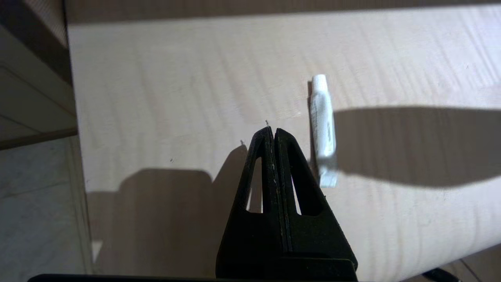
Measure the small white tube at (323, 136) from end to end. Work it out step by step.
Actual size ≈ 7.4 cm
Edges: (318, 75), (328, 186)
Size in the image = √((328 - 318)² + (186 - 75)²) = 111 px
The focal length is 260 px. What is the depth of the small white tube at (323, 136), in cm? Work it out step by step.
Distance from the camera = focal length × actual size / size in the image = 260 × 7.4 / 111 = 17.3 cm
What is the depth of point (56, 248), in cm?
80.6
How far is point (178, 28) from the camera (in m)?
0.16
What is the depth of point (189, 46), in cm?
16.3
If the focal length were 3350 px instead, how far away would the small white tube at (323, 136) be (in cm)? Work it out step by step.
Distance from the camera = focal length × actual size / size in the image = 3350 × 7.4 / 111 = 223.3 cm
